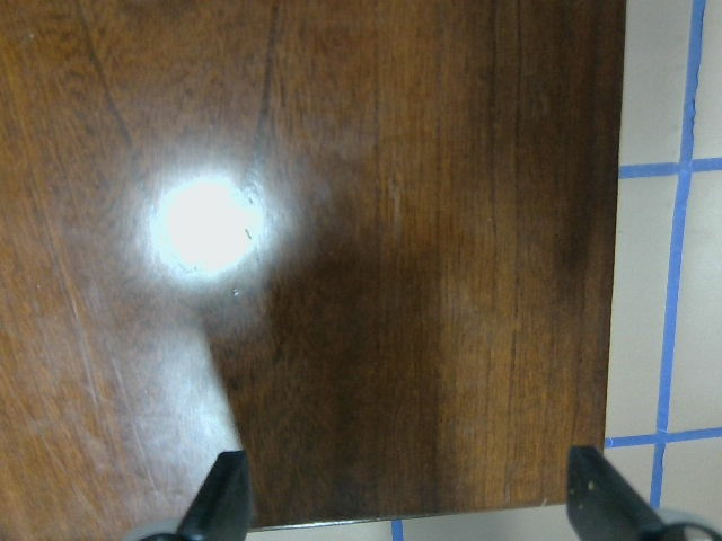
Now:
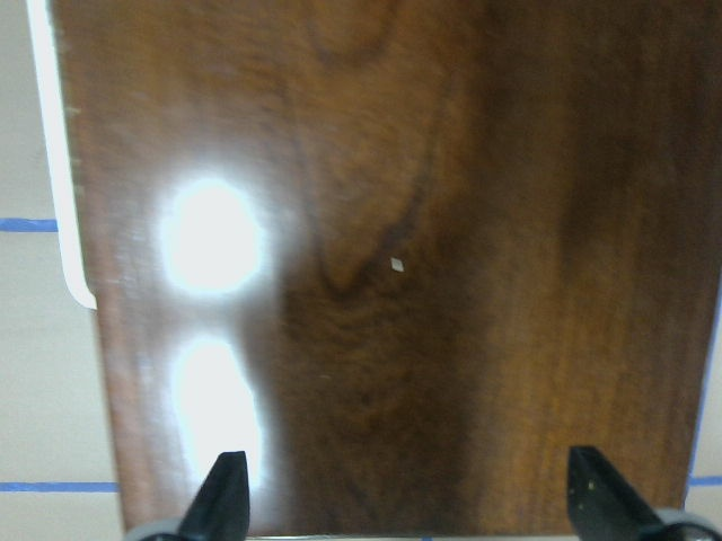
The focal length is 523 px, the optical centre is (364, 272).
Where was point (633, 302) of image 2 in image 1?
[520, 254]
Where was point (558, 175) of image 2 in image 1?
[416, 118]
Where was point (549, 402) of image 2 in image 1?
[442, 370]
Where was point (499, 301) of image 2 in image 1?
[370, 265]
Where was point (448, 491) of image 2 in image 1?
[347, 471]
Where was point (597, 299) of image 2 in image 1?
[479, 254]
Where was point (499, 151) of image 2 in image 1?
[344, 97]
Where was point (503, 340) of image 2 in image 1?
[381, 307]
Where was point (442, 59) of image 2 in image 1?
out of view
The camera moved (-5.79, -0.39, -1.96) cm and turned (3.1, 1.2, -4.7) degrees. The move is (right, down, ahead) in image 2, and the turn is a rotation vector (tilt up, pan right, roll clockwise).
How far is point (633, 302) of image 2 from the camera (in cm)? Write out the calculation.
Same point in image 1: (520, 254)
Lens distortion: small
Corrected for the turn = (520, 254) rotated by (-3.1, -1.2, 4.7) degrees = (508, 295)
Shift in x = 508 - 633 = -125 px
Pixels from centre = 508 - 364 = 144 px
Depth = (focal length × move right - pixels from centre × move ahead) / shift = (523 × (-5.79) - 144 × (-1.96)) / (-125) = (-3028.17 - (-282.24)) / (-125) = -2745.93 / (-125) = 22.0 cm
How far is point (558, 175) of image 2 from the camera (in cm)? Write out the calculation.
Same point in image 1: (416, 118)
Lens distortion: small
Corrected for the turn = (416, 118) rotated by (-3.1, -1.2, 4.7) degrees = (415, 153)
Shift in x = 415 - 558 = -143 px
Pixels from centre = 415 - 364 = 51 px
Depth = (focal length × move right - pixels from centre × move ahead) / shift = (523 × (-5.79) - 51 × (-1.96)) / (-143) = (-3028.17 - (-99.96)) / (-143) = -2928.21 / (-143) = 20.5 cm
